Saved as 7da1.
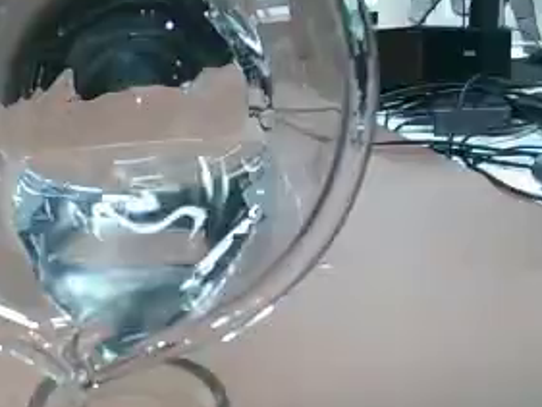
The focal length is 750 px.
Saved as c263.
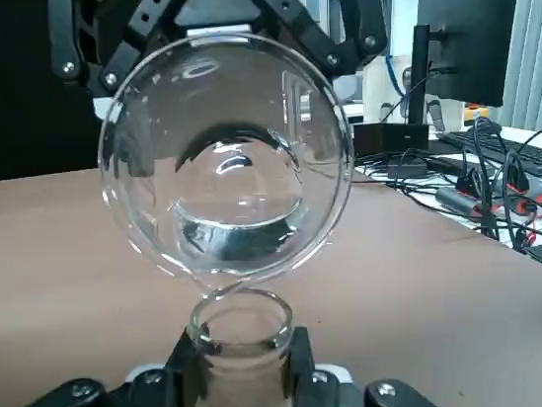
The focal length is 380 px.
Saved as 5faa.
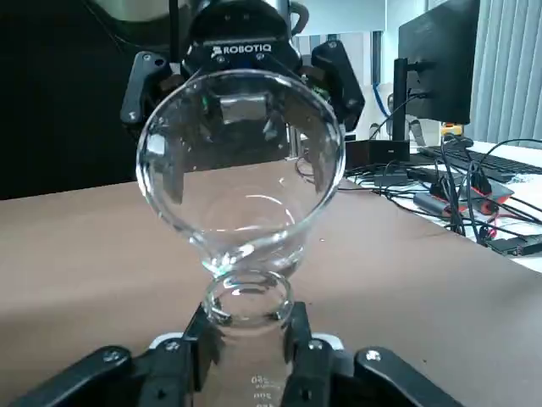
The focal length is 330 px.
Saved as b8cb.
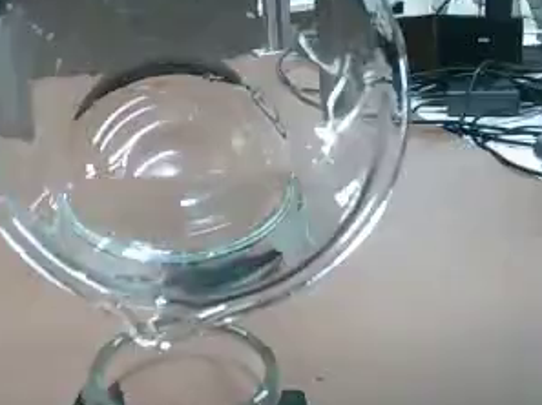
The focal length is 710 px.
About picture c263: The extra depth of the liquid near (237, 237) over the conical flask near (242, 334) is thirty-five millimetres.
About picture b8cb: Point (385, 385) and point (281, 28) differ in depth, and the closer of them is point (281, 28).
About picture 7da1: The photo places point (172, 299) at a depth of one hundred forty millimetres.
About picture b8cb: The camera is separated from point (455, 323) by four hundred forty-nine millimetres.
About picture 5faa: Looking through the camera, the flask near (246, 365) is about one hundred thirty-seven millimetres away.
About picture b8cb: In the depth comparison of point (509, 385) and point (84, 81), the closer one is point (84, 81).
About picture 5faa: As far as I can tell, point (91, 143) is one thousand one hundred fifty-six millimetres from the camera.
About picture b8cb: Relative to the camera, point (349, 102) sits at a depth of one hundred seventy-four millimetres.
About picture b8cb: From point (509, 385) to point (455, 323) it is sixty-five millimetres.
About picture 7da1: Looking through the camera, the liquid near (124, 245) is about one hundred forty-four millimetres away.
